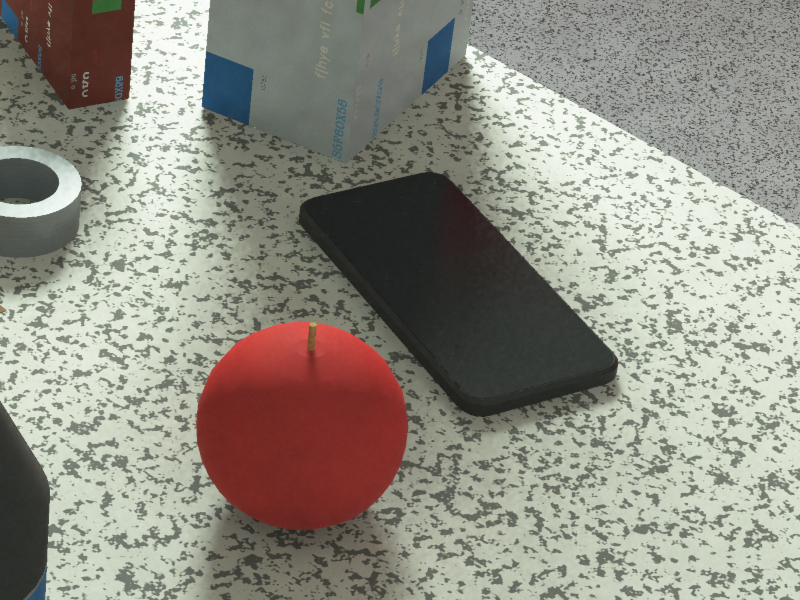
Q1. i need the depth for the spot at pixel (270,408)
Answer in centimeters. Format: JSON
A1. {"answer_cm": 102.8}

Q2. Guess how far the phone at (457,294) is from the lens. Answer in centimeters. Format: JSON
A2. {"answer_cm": 117.8}

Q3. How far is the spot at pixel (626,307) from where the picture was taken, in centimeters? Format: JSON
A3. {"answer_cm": 119.7}

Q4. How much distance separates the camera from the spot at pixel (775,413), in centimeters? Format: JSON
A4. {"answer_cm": 115.2}

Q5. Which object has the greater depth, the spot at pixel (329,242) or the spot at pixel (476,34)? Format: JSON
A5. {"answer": "spot at pixel (476,34)"}

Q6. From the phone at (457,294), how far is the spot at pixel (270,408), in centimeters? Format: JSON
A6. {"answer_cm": 16.8}

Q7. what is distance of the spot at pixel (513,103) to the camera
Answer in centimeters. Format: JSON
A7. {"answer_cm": 130.8}

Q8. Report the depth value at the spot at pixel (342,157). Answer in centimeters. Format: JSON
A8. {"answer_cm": 125.6}

